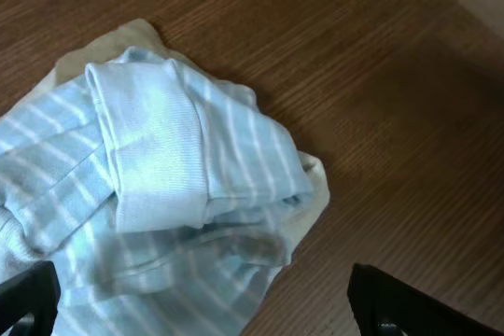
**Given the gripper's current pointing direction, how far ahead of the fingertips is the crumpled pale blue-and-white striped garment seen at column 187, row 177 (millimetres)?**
approximately 35 mm

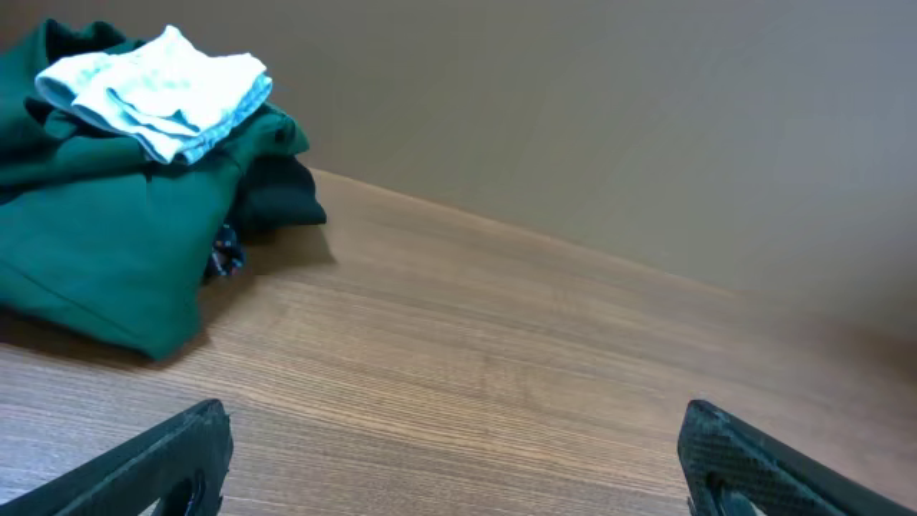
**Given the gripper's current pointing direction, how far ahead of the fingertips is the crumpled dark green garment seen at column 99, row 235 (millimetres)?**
approximately 184 mm

